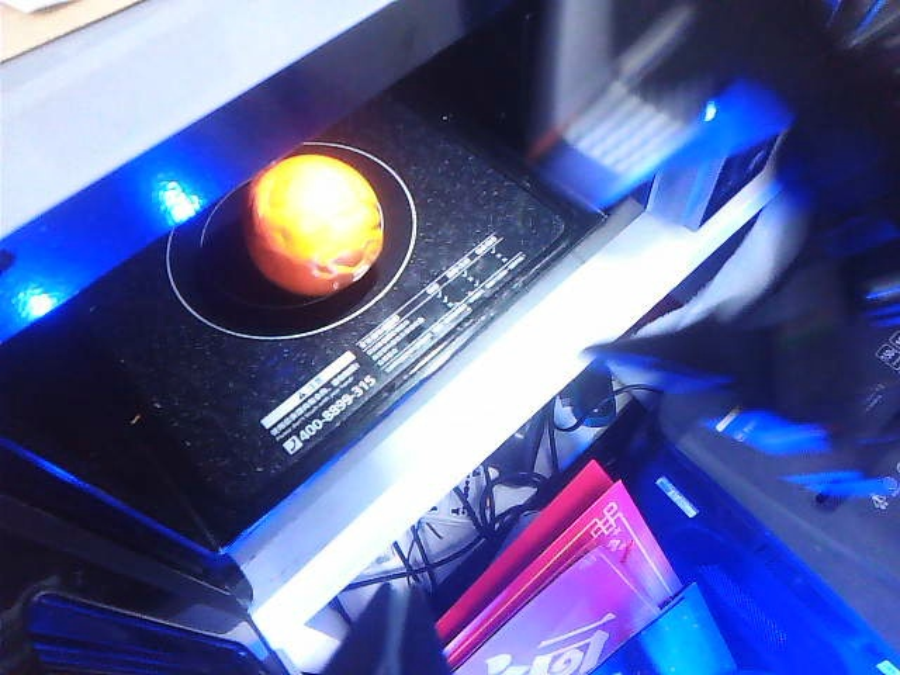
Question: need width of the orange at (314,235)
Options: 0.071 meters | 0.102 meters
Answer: 0.071 meters

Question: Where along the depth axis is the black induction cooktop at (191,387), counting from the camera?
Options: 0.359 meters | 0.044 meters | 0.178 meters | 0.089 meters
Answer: 0.359 meters

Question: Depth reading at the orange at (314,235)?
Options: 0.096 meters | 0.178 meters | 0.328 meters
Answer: 0.328 meters

